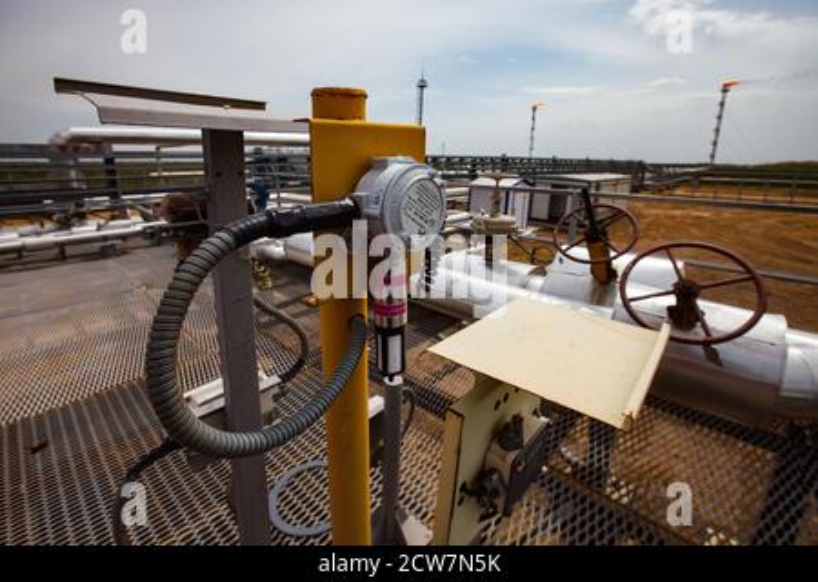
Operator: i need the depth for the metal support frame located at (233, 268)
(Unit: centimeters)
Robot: 85.8 cm
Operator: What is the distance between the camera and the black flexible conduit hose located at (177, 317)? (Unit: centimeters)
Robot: 60.6 cm
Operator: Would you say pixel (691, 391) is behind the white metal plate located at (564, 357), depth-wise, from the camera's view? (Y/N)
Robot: Y
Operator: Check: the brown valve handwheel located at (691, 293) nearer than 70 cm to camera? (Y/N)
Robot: N
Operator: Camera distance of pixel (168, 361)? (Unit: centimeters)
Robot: 59.9 cm
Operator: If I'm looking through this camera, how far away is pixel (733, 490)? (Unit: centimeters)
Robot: 152.3 cm
